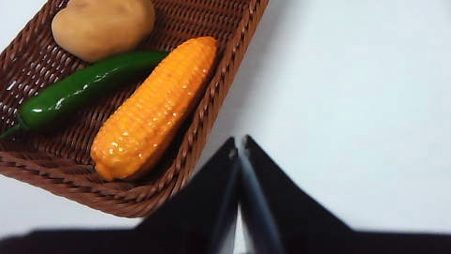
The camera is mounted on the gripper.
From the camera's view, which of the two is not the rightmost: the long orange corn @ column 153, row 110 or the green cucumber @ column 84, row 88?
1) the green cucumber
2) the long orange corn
1) the green cucumber
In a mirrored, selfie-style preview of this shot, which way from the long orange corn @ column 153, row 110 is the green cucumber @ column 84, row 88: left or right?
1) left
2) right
2) right
